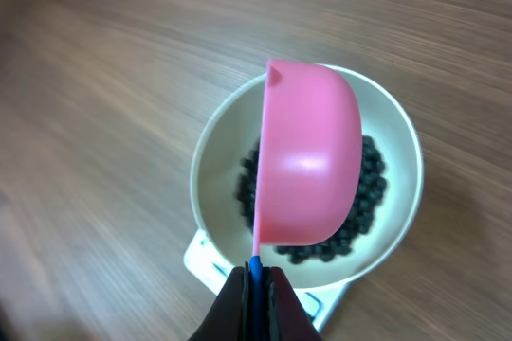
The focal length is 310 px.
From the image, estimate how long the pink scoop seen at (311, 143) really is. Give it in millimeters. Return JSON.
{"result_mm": 59}
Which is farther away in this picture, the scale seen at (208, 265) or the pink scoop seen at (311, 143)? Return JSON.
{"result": "scale"}
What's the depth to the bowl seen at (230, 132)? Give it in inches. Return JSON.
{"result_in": 10.7}
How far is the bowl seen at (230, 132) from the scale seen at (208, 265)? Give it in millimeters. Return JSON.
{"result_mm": 144}
